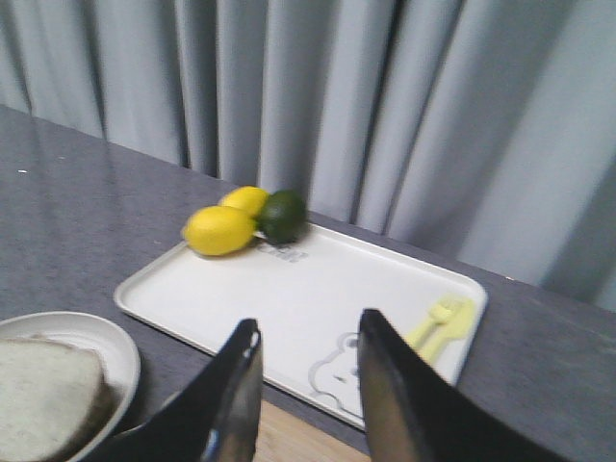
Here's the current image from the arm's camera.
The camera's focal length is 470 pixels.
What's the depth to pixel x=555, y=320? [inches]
22.1in
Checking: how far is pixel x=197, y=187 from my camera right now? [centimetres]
78.4cm
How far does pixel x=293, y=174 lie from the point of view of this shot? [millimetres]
763mm
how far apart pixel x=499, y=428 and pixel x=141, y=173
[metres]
0.817m
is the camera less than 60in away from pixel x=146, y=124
yep
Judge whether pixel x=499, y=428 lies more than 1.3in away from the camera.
yep
